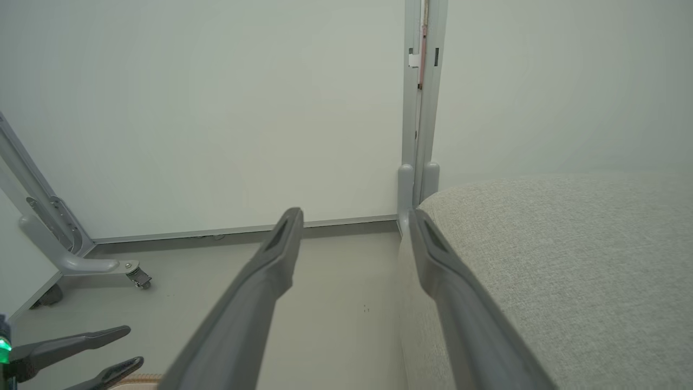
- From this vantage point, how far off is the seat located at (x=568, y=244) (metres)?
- 0.246 metres.
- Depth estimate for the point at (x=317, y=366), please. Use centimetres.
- 50.6 centimetres.
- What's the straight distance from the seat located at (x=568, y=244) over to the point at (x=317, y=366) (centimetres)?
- 46.8 centimetres.
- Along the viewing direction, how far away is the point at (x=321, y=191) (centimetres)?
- 71.9 centimetres.
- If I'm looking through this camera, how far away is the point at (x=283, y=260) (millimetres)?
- 85 millimetres.
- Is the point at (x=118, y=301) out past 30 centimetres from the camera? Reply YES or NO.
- YES.
